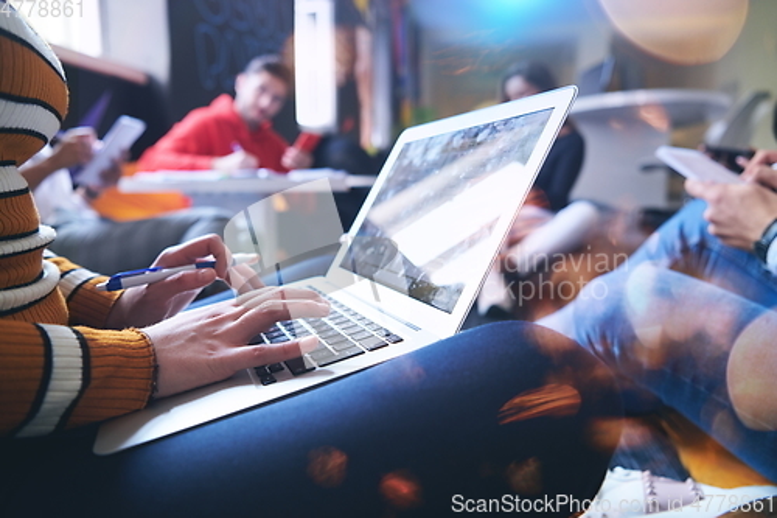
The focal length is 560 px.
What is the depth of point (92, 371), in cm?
33.3
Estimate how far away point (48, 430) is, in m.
0.328
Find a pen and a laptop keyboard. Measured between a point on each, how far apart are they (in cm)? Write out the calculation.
Pen: pixel (162, 273), depth ~ 43.3 cm
Laptop keyboard: pixel (330, 336), depth ~ 40.6 cm
Gap across the image ~ 14.1 cm
Depth gap = 43.3 - 40.6 = 2.7 cm
Distance = sqrt(gap across the image**2 + depth gap**2) = sqrt(14.1**2 + 2.7**2) = 14.4 cm
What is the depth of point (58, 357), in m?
0.325
